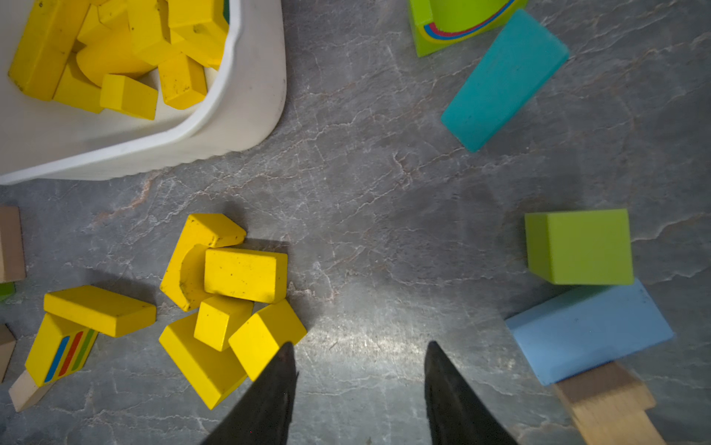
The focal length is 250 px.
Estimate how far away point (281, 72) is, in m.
0.164
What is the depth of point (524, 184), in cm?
14.1
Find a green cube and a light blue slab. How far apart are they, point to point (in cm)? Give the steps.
Green cube: pixel (581, 247), depth ~ 10.9 cm
Light blue slab: pixel (588, 331), depth ~ 12.0 cm
Difference in the image plane ~ 4.2 cm
Depth difference = 12.0 - 10.9 = 1.1 cm
Distance = sqrt(difference in the image plane**2 + depth difference**2) = sqrt(4.2**2 + 1.1**2) = 4.3 cm
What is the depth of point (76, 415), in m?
0.246
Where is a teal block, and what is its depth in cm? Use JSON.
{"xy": [504, 81], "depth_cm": 12.1}
